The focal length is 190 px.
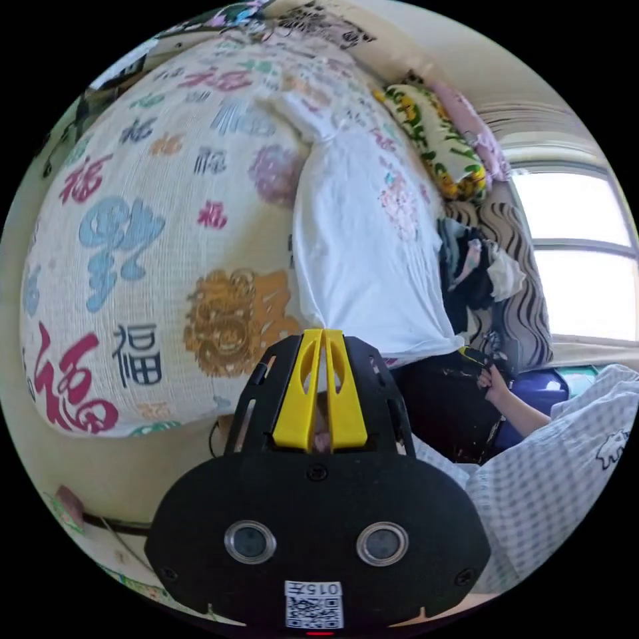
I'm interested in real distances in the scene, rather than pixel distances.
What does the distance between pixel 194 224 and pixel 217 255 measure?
6.2cm

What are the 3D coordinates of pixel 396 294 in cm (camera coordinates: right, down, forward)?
(20.7, -8.9, 49.6)

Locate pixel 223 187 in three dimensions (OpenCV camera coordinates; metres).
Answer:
(-0.158, -0.223, 0.225)

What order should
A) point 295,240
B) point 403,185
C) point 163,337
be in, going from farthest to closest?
point 403,185
point 295,240
point 163,337

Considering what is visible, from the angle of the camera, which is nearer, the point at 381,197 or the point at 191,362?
the point at 191,362

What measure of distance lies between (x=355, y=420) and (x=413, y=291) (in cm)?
58.8

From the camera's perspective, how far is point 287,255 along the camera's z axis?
307 millimetres

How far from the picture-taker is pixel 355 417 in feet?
0.22

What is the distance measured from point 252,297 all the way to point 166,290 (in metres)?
0.13

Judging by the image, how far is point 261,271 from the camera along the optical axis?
28.3cm

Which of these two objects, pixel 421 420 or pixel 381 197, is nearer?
pixel 381 197

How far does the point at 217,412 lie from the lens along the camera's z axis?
0.26 m

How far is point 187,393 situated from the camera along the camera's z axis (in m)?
0.22

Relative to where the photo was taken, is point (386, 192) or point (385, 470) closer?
point (385, 470)

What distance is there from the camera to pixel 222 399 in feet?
0.83

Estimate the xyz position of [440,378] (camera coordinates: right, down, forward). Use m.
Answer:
(0.602, 0.264, 0.816)

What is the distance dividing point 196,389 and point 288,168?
0.43m

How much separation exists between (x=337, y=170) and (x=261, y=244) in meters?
0.28

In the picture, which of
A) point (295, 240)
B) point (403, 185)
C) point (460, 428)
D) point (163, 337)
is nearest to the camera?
point (163, 337)

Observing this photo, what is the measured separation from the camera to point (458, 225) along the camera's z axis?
75.9 cm

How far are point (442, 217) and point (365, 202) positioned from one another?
2.844ft

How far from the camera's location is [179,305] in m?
0.21

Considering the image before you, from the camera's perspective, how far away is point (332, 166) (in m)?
0.34
